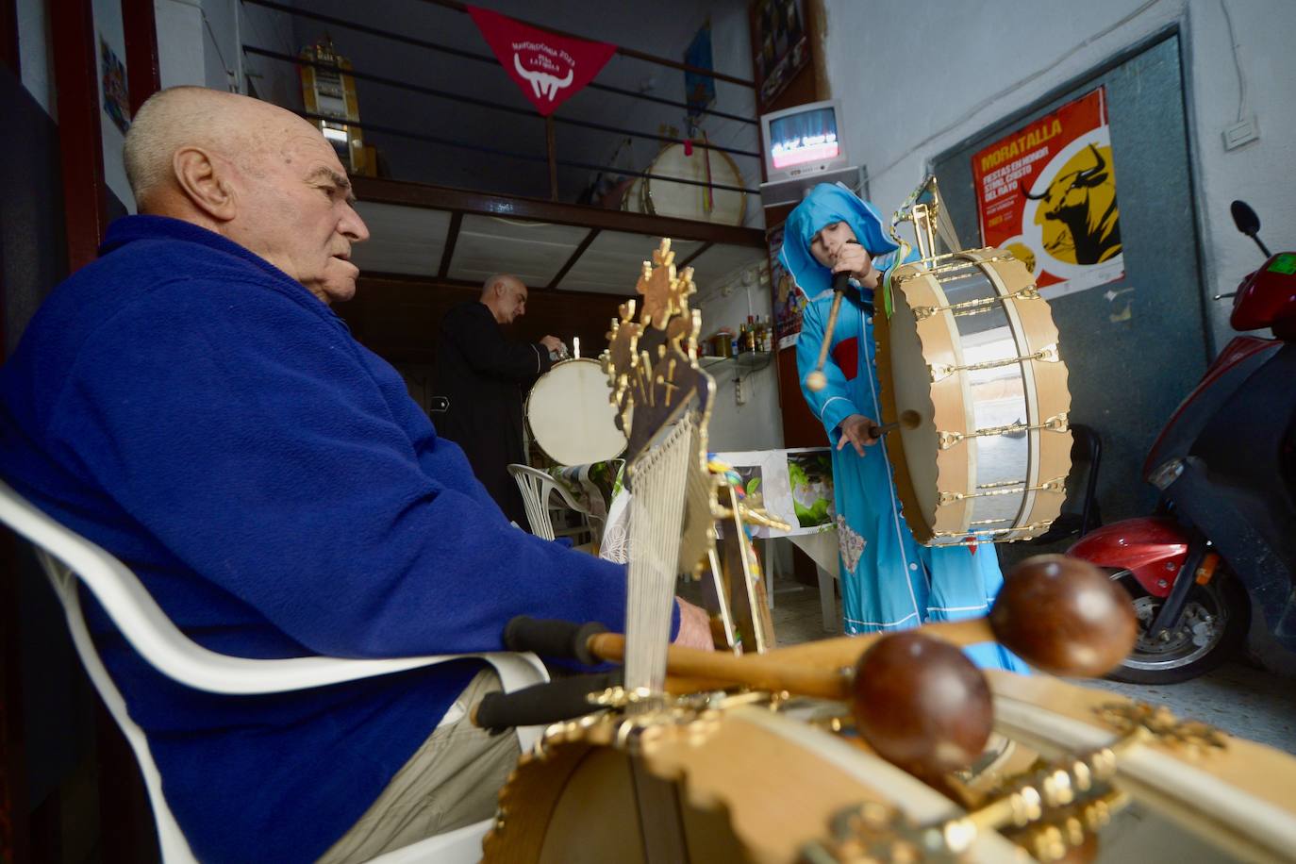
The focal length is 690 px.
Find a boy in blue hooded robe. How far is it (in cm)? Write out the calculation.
Location: (861, 456)
Edges: (810, 196), (981, 666)
Span in the image = √((981 − 810)² + (666 − 196)²) = 500 px
Physical span ≈ 131.5 cm
Depth = focal length × physical span ÷ span in the image = 690 × 131.5 ÷ 500 = 181.5 cm
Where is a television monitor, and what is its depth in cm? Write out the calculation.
Location: (803, 141)
Edges: (765, 163), (840, 118)
Span in the image = √((840 − 765)² + (163 − 118)²) = 87 px
Physical span ≈ 39.5 cm
Depth = focal length × physical span ÷ span in the image = 690 × 39.5 ÷ 87 = 313.3 cm
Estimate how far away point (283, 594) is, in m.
0.71
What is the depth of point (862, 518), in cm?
180.3
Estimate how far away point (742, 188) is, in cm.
385.6
